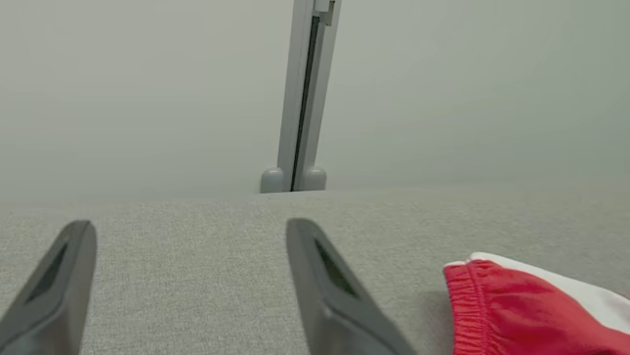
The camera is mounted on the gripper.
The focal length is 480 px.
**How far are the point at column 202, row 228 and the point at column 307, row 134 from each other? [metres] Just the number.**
0.440

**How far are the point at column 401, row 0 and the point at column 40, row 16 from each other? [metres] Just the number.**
0.515

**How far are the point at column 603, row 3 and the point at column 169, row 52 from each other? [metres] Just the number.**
0.679

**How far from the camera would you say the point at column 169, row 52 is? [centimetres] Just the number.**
67.4

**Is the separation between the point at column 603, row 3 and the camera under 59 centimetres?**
no

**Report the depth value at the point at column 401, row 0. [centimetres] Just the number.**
75.5

